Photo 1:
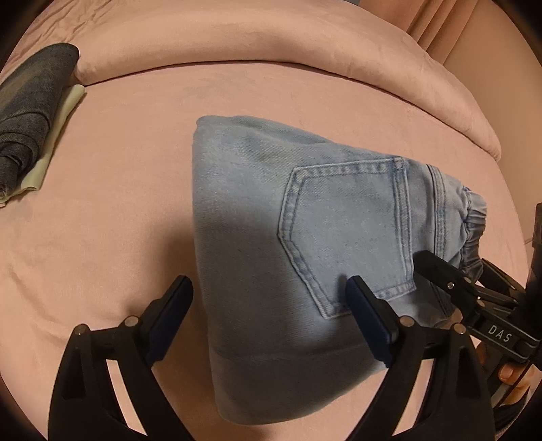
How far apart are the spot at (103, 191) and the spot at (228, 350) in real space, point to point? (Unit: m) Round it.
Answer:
0.14 meters
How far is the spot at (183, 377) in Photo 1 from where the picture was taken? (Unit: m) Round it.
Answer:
0.09 meters
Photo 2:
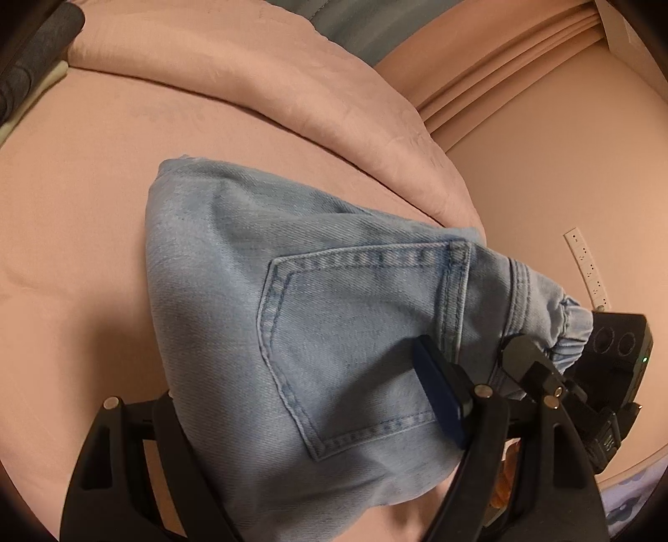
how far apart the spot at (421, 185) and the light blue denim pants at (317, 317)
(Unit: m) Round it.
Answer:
0.46 meters
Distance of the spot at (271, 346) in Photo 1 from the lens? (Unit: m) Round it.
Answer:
0.11 meters
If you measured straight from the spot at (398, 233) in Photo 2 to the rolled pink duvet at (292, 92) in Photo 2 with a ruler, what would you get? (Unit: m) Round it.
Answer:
0.28 meters
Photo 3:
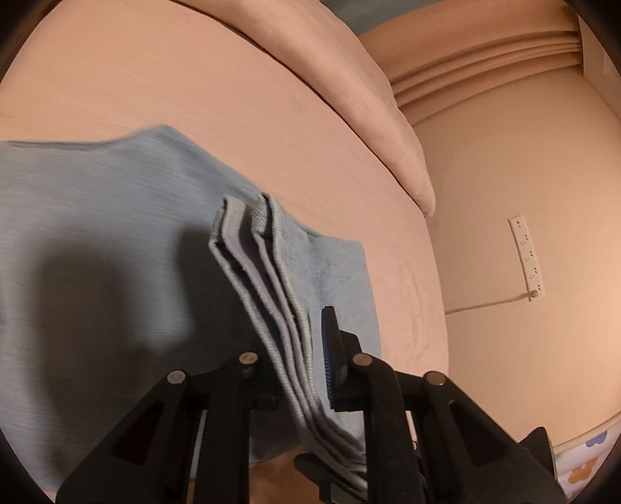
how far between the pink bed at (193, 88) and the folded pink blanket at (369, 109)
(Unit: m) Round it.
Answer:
0.34 meters
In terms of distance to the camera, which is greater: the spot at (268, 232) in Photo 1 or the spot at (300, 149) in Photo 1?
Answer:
the spot at (300, 149) in Photo 1
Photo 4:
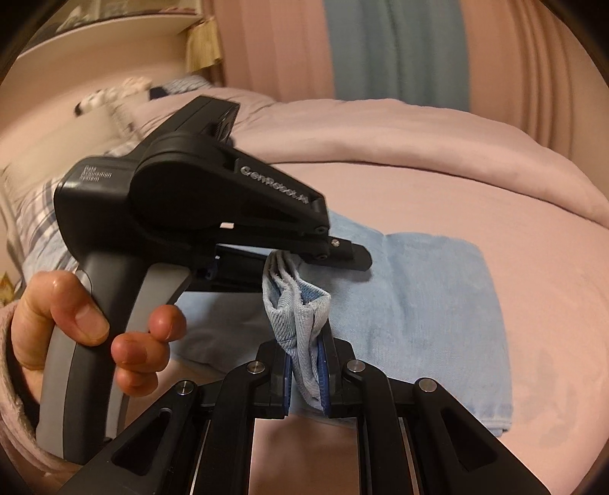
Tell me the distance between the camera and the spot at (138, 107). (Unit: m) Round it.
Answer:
0.60 meters
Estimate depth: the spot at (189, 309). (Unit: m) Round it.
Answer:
0.22 meters
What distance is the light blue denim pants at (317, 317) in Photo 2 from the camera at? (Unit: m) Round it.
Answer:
0.10 meters
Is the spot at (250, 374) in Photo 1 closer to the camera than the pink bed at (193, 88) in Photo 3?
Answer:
yes
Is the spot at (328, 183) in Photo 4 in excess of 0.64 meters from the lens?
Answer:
no
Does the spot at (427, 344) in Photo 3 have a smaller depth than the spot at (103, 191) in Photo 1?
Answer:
no
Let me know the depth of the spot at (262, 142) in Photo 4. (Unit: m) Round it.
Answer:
0.53 meters
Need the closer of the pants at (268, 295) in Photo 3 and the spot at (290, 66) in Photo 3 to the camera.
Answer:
the pants at (268, 295) in Photo 3
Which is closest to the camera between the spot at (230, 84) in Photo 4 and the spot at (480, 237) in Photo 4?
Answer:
the spot at (480, 237) in Photo 4
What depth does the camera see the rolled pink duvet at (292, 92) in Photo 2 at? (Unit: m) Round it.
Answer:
0.26 meters
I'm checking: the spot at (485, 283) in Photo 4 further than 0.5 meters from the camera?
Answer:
no
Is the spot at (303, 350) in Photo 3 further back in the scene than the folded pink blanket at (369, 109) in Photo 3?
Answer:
no
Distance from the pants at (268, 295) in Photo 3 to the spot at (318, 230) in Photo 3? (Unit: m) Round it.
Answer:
0.16 meters
